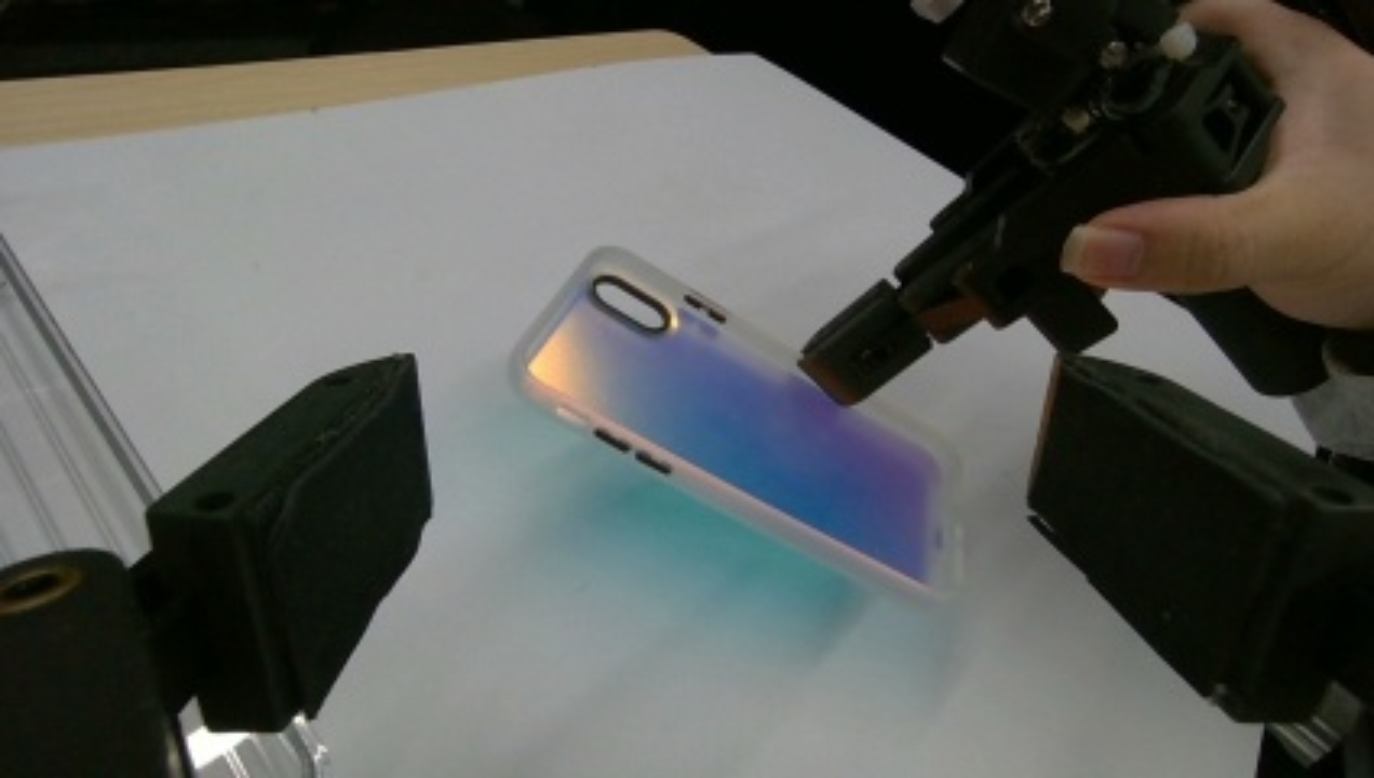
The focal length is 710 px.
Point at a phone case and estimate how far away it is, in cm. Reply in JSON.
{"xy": [646, 364], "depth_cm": 22.4}
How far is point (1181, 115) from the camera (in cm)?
15.9
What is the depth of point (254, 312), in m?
0.266
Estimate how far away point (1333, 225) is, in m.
0.161
